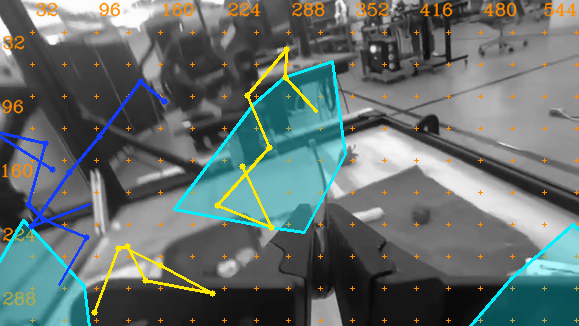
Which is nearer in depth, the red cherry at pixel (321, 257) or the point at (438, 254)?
The red cherry at pixel (321, 257)
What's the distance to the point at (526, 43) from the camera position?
441.1 centimeters
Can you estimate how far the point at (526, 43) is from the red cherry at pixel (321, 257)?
589.6 centimeters
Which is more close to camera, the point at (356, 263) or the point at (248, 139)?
The point at (356, 263)
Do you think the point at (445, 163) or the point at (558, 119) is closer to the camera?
The point at (445, 163)
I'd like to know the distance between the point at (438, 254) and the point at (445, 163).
24.8 centimeters
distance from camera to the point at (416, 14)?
405.3 centimeters
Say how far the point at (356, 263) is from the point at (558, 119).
306.0 centimeters
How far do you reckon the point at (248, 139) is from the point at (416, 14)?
428.2 centimeters
